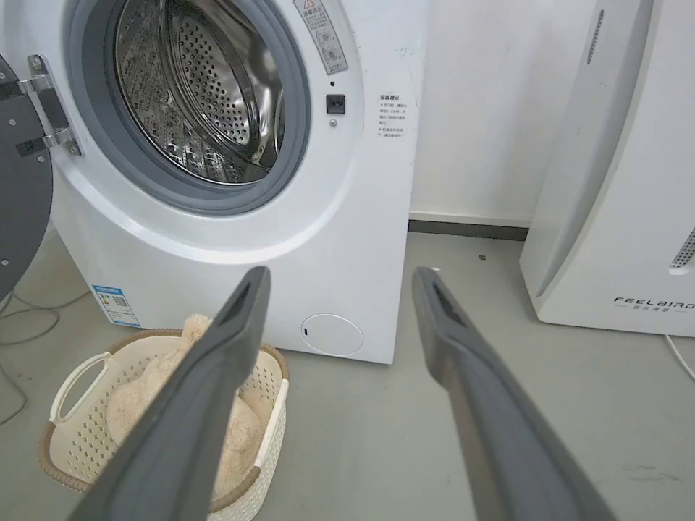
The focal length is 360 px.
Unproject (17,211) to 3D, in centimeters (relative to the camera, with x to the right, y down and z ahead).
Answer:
(-45.0, -6.7, 45.4)

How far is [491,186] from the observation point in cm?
93.5

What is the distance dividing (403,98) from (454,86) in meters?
0.514

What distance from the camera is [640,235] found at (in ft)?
1.928

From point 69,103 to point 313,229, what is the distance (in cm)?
38.7

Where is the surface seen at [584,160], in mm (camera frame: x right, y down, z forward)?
(392, -166, 592)

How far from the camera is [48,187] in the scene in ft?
1.597

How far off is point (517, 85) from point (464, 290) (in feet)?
1.564

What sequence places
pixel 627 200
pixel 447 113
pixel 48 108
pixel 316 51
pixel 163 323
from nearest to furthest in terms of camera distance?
pixel 316 51
pixel 48 108
pixel 627 200
pixel 163 323
pixel 447 113

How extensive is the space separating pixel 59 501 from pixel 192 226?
45.7 centimetres

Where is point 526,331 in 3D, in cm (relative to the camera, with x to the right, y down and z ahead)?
(37.6, 14.9, 75.7)

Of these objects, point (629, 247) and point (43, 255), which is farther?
point (43, 255)

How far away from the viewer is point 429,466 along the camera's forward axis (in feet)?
1.791

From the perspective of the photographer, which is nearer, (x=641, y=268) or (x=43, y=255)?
(x=641, y=268)

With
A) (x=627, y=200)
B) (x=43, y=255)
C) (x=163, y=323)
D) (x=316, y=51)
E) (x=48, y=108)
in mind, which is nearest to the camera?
(x=316, y=51)

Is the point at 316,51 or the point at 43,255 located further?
the point at 43,255

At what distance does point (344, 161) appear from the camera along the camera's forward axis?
0.454 m

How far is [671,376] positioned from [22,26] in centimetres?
116.6

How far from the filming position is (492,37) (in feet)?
2.426

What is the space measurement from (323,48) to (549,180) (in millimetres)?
566

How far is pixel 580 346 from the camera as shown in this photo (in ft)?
2.369

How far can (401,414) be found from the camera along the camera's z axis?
24.15 inches

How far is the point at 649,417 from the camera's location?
1.956ft
